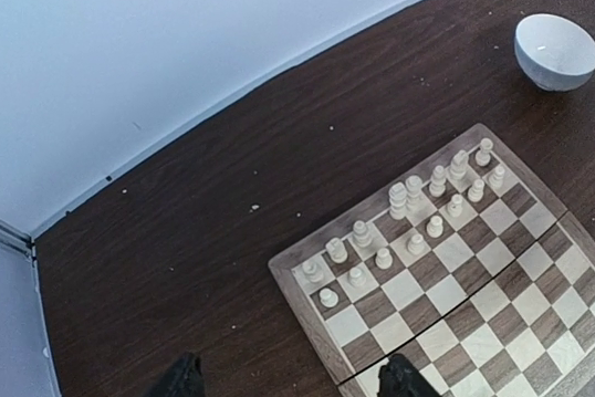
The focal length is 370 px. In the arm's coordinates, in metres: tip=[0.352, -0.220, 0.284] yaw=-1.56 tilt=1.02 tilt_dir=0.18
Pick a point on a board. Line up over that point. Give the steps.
Board: at (500, 312)
Going straight down, the gripper lands at: (362, 384)
Error right in the picture ≈ 0.132 m
Error up in the picture ≈ 0.050 m
Picture right, in the arm's axes = (cos(yaw), sin(yaw)) = (cos(-1.56), sin(-1.56)) = (0.011, -1.000)
Picture up, in the arm's axes = (-sin(yaw), cos(yaw)) = (1.000, 0.011)
Move = error right * picture right + error up * picture up = 0.132 * (0.011, -1.000) + 0.050 * (1.000, 0.011) = (0.051, -0.131) m
Goal = tip + move = (0.352, -0.220) + (0.051, -0.131) = (0.403, -0.351) m
Distance to move = sqrt(0.051^2 + (-0.131)^2) = 0.141 m
Already lined up (within 0.02 m)? 0.141 >= 0.02, so no
